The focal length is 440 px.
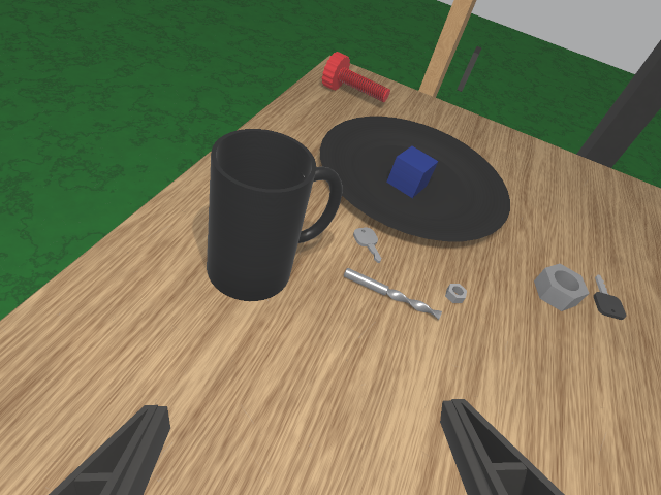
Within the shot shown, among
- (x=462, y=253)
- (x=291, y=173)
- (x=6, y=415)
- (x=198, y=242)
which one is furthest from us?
(x=462, y=253)

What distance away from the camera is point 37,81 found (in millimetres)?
1992

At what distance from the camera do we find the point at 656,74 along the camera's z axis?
5.843 ft

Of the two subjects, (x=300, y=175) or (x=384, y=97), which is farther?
(x=384, y=97)

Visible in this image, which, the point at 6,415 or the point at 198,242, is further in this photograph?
the point at 198,242

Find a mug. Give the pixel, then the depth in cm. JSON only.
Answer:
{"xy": [259, 216], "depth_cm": 28.5}

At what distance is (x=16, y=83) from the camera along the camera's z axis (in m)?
1.951

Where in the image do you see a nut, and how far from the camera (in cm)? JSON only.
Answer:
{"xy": [457, 290], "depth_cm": 40.5}

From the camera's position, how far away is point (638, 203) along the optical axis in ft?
1.966

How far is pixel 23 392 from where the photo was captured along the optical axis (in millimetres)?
268

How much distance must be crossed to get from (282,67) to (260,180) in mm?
2506

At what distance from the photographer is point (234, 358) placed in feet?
1.031

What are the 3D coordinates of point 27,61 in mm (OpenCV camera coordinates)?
(-1422, -875, 2085)

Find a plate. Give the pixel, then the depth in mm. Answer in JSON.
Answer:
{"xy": [446, 197], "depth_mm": 502}

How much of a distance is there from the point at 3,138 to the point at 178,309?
1.833 metres

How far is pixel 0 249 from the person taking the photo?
136.2 cm

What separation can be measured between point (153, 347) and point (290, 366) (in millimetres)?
96

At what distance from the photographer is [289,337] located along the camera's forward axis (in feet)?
1.101

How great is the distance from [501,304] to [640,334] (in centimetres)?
14.2

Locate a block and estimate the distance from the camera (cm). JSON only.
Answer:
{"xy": [411, 171], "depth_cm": 47.0}

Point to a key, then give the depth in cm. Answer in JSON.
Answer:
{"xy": [368, 240], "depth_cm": 42.4}

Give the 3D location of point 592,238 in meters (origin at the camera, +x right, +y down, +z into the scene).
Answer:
(0.305, -0.010, 0.517)
